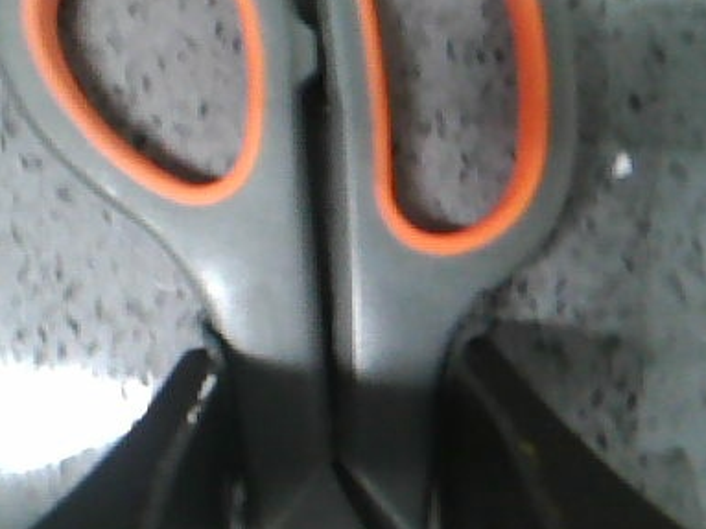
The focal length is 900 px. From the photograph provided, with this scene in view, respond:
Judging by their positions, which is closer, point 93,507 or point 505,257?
point 93,507

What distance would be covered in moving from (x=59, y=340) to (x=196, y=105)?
0.038 metres

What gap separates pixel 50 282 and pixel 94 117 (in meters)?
0.026

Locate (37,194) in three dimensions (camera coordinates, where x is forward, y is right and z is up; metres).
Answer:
(0.126, -0.045, 0.010)

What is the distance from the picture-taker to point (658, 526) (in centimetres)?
7.7

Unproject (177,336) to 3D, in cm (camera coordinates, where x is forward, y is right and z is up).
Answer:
(12.8, -2.5, -1.0)

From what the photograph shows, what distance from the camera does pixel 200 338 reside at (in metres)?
0.128

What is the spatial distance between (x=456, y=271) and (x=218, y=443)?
1.43 inches

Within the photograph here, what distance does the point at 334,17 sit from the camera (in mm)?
115

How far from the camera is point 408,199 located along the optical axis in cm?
12.6

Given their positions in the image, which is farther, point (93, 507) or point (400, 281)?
point (400, 281)

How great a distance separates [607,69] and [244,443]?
7.3cm

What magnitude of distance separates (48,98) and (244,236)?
0.031 m

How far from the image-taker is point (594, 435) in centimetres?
13.2

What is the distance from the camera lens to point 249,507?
11.6 centimetres

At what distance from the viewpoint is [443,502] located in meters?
0.124

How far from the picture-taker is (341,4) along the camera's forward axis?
11.5cm

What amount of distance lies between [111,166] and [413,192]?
0.043 m

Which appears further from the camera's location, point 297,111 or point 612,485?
point 297,111

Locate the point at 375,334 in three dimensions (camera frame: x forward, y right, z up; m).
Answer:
(0.114, 0.003, -0.009)

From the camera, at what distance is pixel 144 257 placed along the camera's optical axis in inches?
5.02
